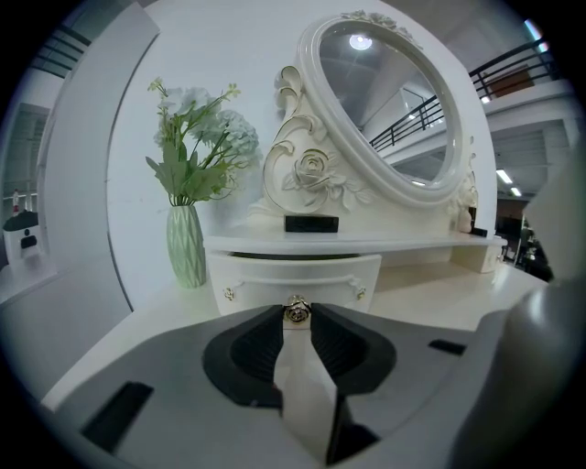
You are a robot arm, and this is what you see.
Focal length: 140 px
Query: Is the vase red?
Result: No, it's light green.
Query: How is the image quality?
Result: The image is bright but a little soft, with strong fisheye distortion and dark corners.
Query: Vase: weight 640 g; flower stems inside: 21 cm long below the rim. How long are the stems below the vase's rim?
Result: 21 cm
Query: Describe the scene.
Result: A gripper is close to the knob of a drawer on a white, ornately carved vanity with a mirror. A green vase of pale flowers stands to the left. Behind it is a large indoor space with an upper level and dark railings.
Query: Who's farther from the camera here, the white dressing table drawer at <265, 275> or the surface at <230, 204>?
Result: surface at <230, 204>
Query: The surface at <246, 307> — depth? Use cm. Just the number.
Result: 11.7
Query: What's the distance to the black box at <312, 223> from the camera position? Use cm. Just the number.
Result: 15.2
